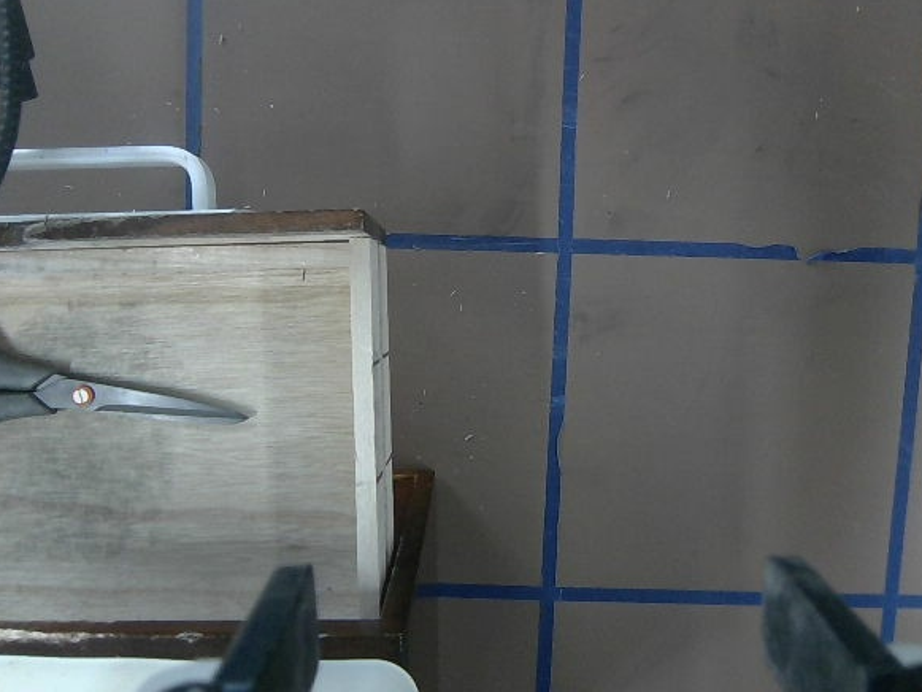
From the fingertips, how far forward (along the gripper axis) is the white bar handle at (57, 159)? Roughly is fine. 0.18 m
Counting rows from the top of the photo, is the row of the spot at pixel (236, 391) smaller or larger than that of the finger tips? smaller
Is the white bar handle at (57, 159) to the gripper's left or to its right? left
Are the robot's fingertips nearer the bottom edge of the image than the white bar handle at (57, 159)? yes
